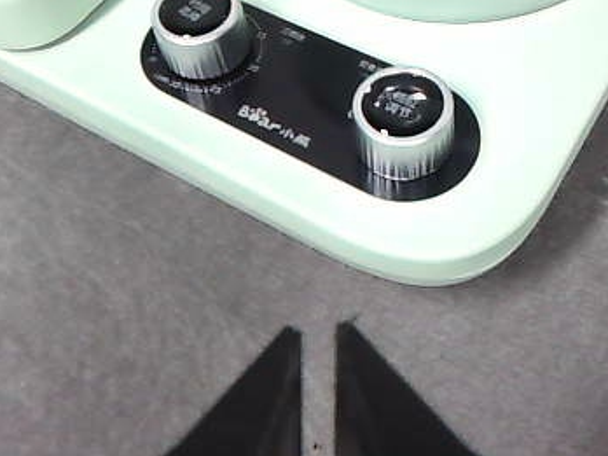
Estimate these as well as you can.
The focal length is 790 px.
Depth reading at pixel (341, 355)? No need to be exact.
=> ~0.11 m.
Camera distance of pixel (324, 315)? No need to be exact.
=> ~0.30 m.
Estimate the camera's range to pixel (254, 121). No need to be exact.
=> ~0.28 m.
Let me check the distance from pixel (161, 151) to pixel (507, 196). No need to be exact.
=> ~0.12 m.
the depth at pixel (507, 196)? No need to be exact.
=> ~0.25 m.
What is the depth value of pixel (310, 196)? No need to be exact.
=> ~0.26 m.
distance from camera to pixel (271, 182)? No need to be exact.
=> ~0.27 m.
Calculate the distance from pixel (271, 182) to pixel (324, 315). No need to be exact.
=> ~0.06 m.
